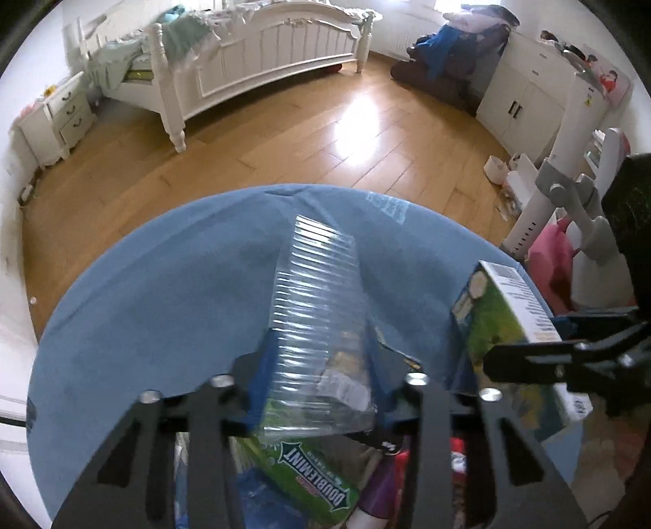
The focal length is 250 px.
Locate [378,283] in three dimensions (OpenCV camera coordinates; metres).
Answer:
(0.039, 0.008, 0.164)

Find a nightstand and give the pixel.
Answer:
[56,118]

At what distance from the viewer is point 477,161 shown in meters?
1.309

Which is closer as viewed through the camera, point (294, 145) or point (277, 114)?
point (294, 145)

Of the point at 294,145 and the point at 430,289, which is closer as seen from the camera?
the point at 430,289

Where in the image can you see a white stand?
[545,191]

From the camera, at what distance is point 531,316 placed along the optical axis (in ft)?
0.294

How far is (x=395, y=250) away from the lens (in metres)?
0.176

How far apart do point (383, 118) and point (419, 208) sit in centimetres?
154.0

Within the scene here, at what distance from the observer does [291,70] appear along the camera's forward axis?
1.274 metres

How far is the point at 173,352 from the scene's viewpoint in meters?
0.129

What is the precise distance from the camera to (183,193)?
0.912 m

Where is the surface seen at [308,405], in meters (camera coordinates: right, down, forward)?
(-0.005, 0.054, 0.091)

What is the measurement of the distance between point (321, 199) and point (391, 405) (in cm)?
15.5

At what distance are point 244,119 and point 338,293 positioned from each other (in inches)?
57.61

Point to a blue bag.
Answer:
[270, 498]

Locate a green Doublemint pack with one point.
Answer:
(309, 467)

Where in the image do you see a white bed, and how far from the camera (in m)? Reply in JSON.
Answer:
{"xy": [260, 61], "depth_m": 1.034}

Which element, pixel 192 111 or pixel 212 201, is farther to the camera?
pixel 192 111

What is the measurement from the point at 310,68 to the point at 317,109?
0.489 m

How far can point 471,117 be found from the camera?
5.683 feet

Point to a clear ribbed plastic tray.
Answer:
[317,309]

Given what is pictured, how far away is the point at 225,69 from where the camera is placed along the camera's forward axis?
2.971ft
